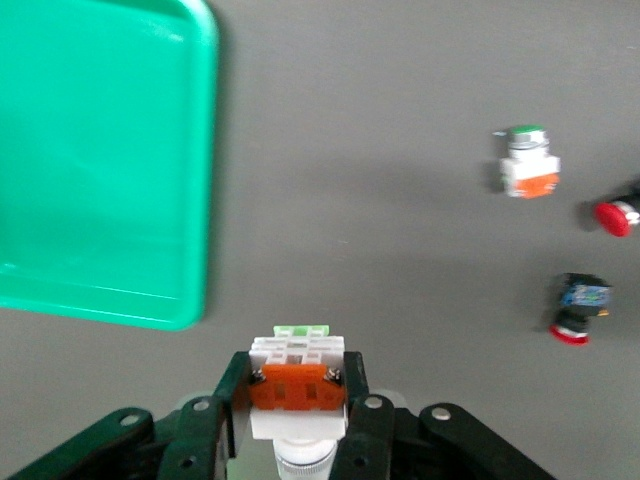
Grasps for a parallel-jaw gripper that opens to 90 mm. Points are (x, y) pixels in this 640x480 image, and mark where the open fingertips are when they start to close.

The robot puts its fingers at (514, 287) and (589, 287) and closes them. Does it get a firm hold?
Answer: No

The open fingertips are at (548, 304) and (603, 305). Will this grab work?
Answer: Yes

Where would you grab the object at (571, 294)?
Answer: [[543, 304], [609, 303]]

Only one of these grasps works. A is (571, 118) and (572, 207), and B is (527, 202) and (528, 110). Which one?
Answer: B

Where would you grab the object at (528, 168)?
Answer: [[494, 164], [556, 154]]

